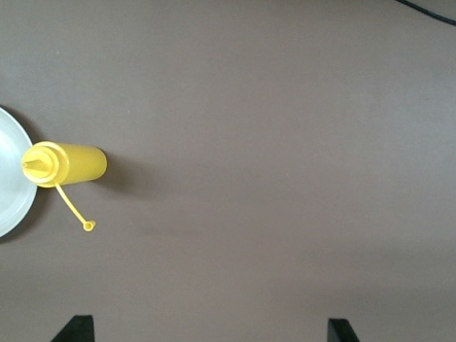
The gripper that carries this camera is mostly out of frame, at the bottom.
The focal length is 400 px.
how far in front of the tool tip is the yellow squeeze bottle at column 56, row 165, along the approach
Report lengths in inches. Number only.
9.8
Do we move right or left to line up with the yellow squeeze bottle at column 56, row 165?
left
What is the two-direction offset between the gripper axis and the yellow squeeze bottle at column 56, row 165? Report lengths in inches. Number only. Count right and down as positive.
-6.9, -1.9
